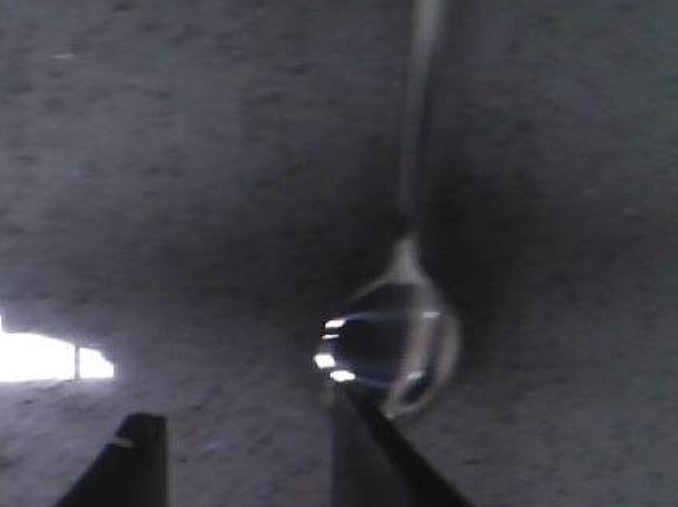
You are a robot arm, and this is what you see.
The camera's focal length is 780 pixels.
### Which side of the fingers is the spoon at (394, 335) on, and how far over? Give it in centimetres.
Something like 3.9 centimetres to the right.

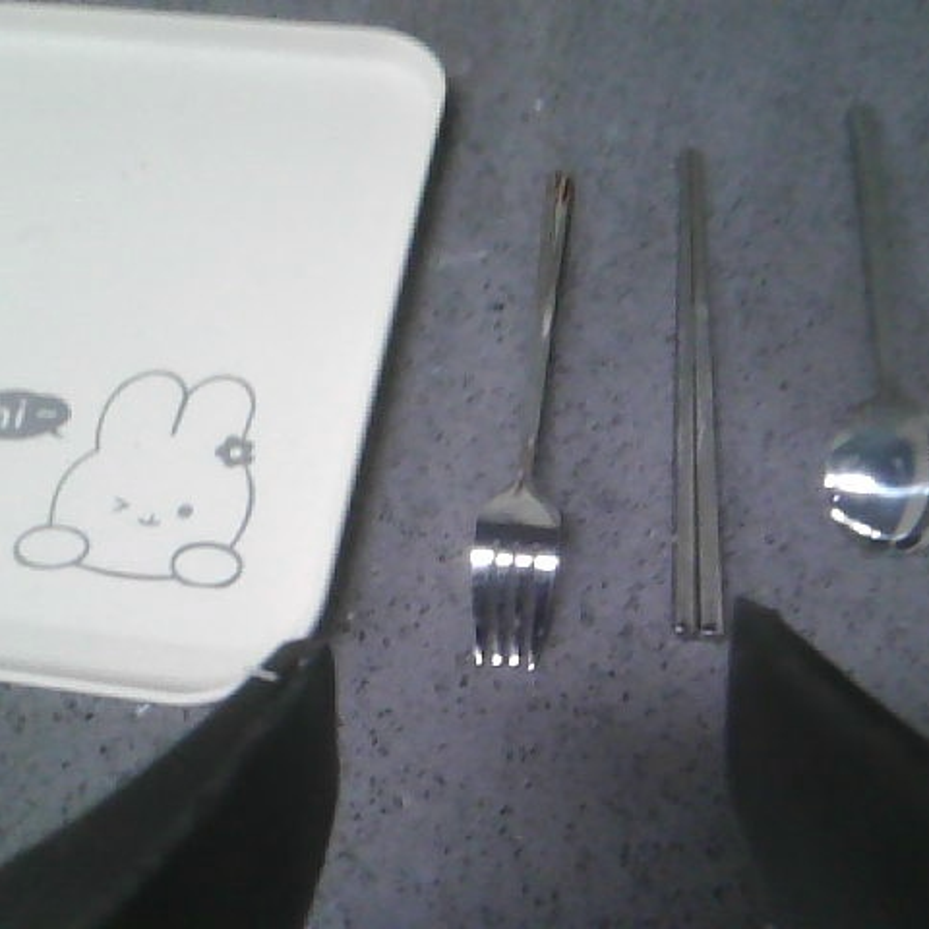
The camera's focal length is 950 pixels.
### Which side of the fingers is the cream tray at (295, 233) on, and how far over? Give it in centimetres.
Something like 8.3 centimetres to the left.

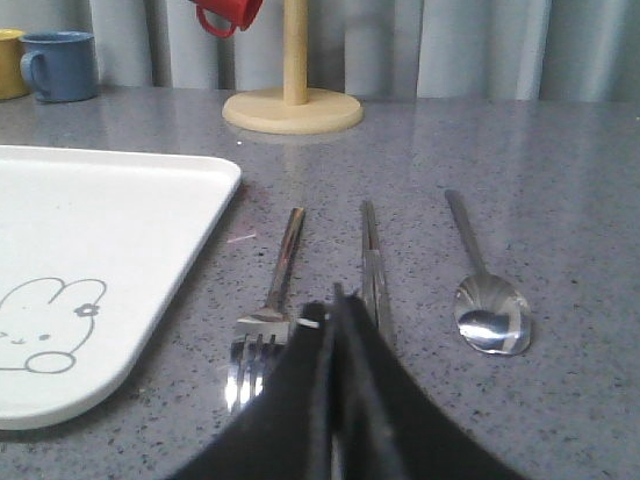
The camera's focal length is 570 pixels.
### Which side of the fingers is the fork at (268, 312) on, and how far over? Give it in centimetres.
Something like 3.1 centimetres to the left.

